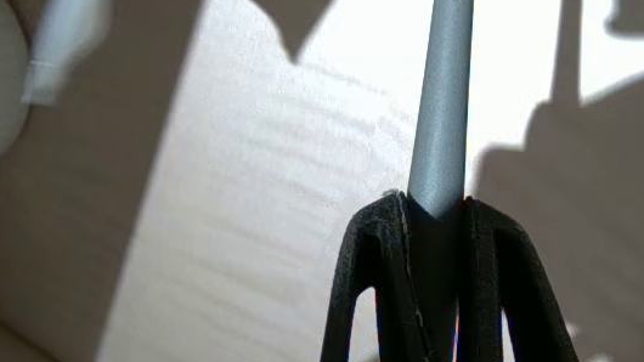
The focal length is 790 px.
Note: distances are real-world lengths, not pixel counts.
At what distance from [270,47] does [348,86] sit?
0.104ft

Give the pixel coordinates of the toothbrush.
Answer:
[450, 7]

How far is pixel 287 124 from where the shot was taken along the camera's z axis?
0.290m

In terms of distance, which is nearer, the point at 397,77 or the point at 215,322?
the point at 397,77

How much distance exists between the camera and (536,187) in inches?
10.17

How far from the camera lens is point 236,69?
29.3 centimetres

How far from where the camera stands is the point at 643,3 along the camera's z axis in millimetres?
233

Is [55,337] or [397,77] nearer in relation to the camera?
[397,77]

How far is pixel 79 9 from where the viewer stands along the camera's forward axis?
0.314m

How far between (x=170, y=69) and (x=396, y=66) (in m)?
0.088

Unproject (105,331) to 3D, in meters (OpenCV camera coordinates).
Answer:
(-0.096, 0.067, 0.350)

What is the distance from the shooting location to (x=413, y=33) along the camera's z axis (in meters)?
0.266

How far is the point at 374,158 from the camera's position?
0.918 ft

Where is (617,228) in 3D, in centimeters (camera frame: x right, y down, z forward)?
(9.5, 1.5, 24.9)

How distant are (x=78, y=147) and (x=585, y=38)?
20.3cm

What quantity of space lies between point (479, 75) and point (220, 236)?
0.119 m

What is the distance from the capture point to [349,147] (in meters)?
0.283
